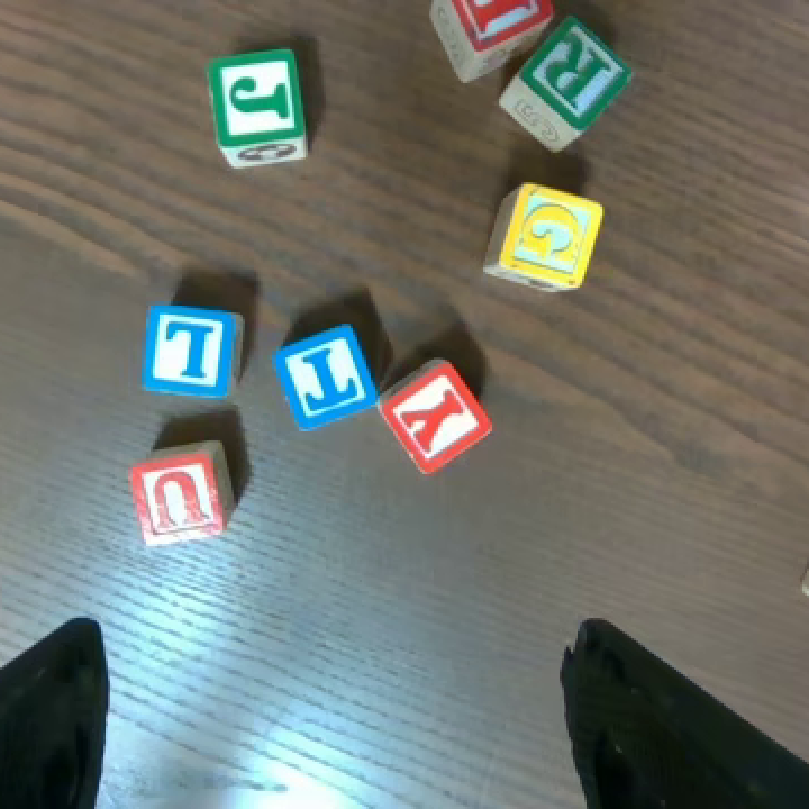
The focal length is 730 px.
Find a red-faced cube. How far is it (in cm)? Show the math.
Position in the image: (439, 419)
Opposite edges: (408, 378), (460, 452)
Span in pixels = √((460 - 408)² + (452 - 378)²) = 90 px
Actual span ≈ 3.2 cm
Distance = focal length · actual span / span in pixels = 730 · 3.2 / 90 = 26.0 cm
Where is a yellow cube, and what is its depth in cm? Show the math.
Position in the image: (547, 221)
Opposite edges: (497, 224), (592, 253)
Span in pixels = √((592 - 497)² + (253 - 224)²) = 99 px
Actual span ≈ 3.4 cm
Distance = focal length · actual span / span in pixels = 730 · 3.4 / 99 = 25.1 cm
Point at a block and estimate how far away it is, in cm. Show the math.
Position in the image: (259, 108)
Opposite edges: (213, 115), (302, 102)
Span in pixels = √((302 - 213)² + (115 - 102)²) = 90 px
Actual span ≈ 3.1 cm
Distance = focal length · actual span / span in pixels = 730 · 3.1 / 90 = 25.1 cm
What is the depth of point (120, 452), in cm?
29.1
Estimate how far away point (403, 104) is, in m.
0.276
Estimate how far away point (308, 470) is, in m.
0.291
